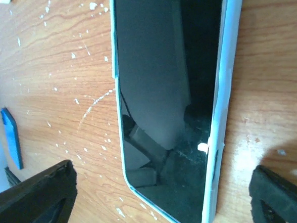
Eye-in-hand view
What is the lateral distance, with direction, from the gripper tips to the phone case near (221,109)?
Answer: right 25mm
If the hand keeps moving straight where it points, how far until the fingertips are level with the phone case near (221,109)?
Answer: about 6mm
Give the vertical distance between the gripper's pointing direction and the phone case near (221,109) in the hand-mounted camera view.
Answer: up 31mm
